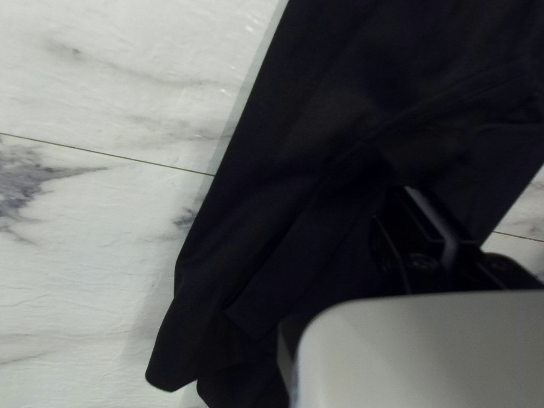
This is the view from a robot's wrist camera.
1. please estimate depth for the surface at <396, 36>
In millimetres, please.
192 millimeters
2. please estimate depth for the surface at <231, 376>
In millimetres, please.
254 millimeters
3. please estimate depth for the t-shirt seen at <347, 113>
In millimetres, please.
204 millimeters
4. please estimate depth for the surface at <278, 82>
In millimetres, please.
186 millimeters
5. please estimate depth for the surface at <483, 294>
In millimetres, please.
81 millimeters
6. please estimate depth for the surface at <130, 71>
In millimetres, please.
166 millimeters
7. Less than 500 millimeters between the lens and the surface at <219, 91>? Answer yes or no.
yes
